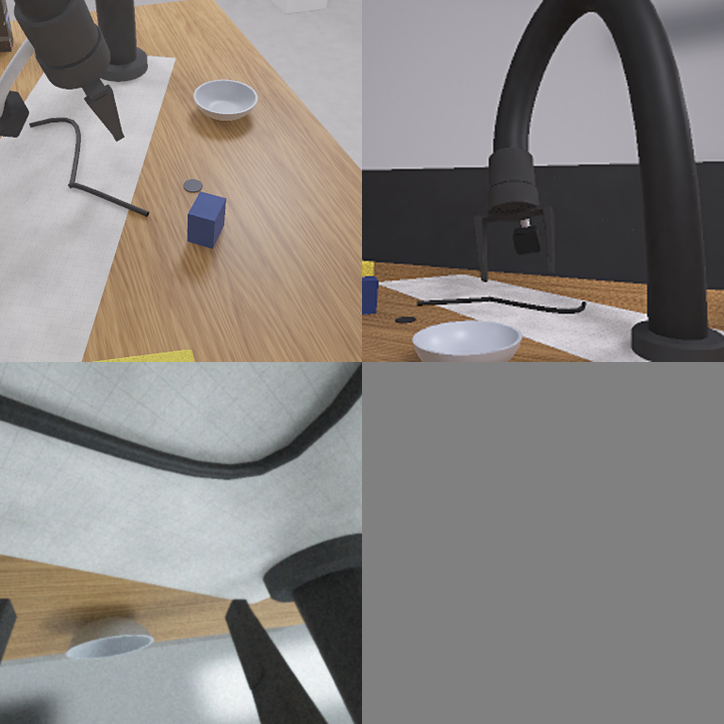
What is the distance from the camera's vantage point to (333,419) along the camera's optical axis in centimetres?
11.7

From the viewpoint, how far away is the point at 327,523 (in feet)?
0.674

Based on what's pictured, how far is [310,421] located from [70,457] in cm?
9.4

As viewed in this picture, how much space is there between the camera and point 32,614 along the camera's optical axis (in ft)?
0.675

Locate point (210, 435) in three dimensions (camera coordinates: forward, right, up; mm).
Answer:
(112, 10, 41)

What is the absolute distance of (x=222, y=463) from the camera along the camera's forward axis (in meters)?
0.124

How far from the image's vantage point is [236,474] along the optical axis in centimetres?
12.6

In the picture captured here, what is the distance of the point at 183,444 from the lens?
0.111m

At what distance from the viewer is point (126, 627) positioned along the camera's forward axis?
0.238 m

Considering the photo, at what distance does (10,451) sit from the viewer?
0.087 metres

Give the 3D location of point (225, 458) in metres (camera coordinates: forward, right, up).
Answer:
(0.125, 0.017, 0.036)

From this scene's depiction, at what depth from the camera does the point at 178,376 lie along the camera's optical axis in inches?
3.50

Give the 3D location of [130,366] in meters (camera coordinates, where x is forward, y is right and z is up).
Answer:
(0.081, -0.015, 0.051)

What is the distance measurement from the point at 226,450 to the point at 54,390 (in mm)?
70
